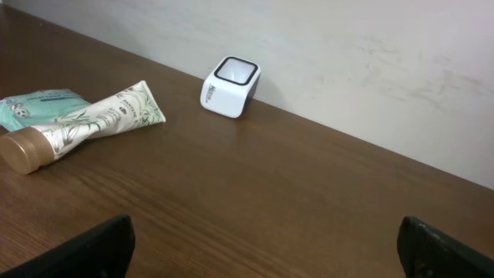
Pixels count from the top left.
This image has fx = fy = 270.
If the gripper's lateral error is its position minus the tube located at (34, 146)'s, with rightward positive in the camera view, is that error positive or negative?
positive
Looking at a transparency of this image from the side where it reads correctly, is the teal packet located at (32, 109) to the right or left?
left
